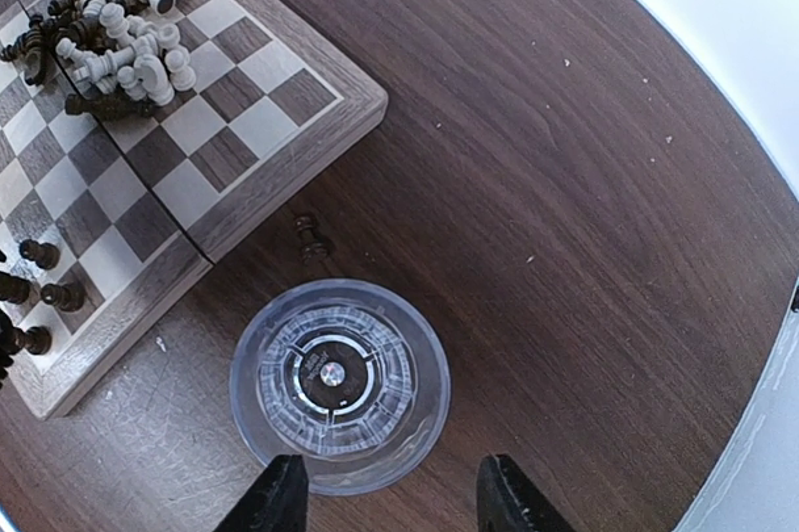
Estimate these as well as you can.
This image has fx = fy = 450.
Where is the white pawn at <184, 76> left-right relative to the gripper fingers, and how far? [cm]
Left 12.1 centimetres

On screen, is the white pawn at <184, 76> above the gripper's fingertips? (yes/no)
Yes

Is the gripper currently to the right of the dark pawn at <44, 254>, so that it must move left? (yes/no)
Yes

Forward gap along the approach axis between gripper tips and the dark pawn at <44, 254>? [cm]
11.4 centimetres

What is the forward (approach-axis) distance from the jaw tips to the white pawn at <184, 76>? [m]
0.191 metres

